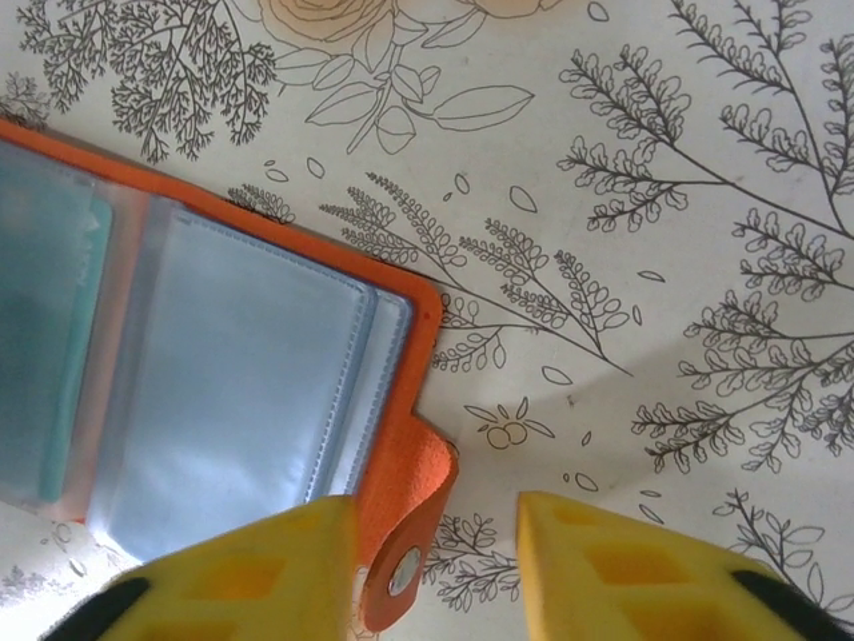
Q: Up or down in my own frame, to aim at the teal card @ 39,335?
a: down b: up
A: b: up
Q: How far must the jaws travel forward to reach the level of the teal card @ 39,335?
a: 1.7 centimeters b: 3.0 centimeters c: 5.2 centimeters
A: c: 5.2 centimeters
Q: Side offset from my fingertips to the teal card @ 39,335?
a: 10.3 centimeters to the left b: 10.3 centimeters to the right
A: a: 10.3 centimeters to the left
